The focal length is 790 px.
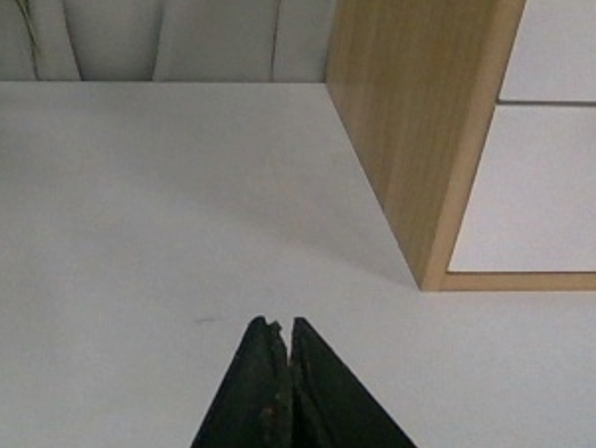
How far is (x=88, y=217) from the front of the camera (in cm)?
46.7

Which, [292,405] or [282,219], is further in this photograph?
[282,219]

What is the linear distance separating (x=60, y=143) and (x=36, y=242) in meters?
0.121

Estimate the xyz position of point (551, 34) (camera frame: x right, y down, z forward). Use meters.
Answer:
(0.109, -0.083, 0.357)

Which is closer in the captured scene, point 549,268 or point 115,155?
point 549,268

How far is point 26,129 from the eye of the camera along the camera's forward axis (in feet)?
1.803

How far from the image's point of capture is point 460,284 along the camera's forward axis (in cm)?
44.3

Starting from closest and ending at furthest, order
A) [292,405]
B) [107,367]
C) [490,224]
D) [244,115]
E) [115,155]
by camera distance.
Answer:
[292,405]
[107,367]
[490,224]
[115,155]
[244,115]

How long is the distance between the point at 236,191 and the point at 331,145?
0.098m

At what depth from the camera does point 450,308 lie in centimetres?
43.4

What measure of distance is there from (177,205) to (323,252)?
0.318ft

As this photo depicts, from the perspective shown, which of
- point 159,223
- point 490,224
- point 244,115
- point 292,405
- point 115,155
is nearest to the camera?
point 292,405

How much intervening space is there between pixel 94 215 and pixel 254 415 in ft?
1.345

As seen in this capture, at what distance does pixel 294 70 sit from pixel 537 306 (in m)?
0.283

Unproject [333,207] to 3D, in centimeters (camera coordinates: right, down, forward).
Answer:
(2.1, -1.1, 50.8)

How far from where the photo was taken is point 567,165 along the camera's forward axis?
403mm

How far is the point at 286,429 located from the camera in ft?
0.261

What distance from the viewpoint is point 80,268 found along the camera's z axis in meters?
0.426

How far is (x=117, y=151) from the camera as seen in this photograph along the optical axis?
539 mm

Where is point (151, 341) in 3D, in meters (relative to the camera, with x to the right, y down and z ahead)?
(-0.072, 0.058, 0.386)

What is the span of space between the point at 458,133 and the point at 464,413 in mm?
130

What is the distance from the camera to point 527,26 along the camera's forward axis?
35.3 cm

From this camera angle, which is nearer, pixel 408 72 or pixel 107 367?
pixel 107 367
